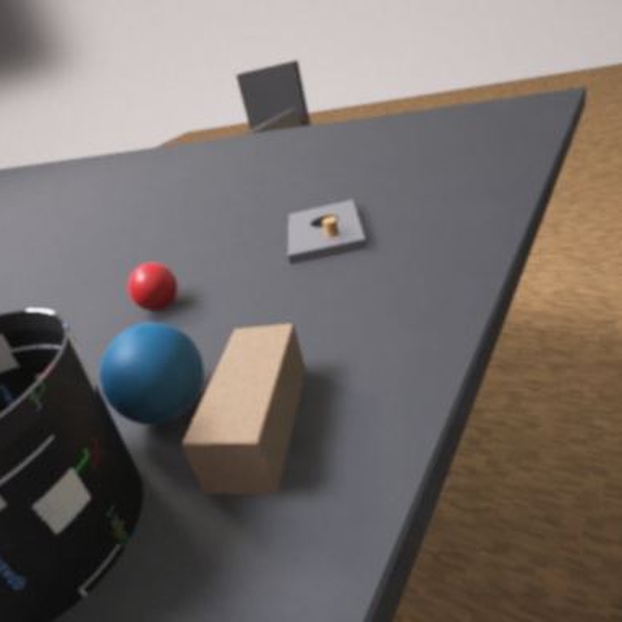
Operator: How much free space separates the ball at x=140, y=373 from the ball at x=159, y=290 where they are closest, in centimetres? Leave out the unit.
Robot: 10.1
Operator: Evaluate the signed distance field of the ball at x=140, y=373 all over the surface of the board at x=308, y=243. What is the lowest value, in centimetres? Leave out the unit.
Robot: 16.6
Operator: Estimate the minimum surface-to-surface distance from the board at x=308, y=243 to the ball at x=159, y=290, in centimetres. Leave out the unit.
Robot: 10.4
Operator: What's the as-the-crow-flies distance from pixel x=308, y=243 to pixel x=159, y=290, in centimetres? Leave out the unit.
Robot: 14.5
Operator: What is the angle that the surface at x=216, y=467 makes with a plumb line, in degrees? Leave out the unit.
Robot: 0
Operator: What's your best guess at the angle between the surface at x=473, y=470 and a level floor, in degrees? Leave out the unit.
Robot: 0
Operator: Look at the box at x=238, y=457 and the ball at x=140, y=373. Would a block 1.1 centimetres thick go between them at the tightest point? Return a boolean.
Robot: True
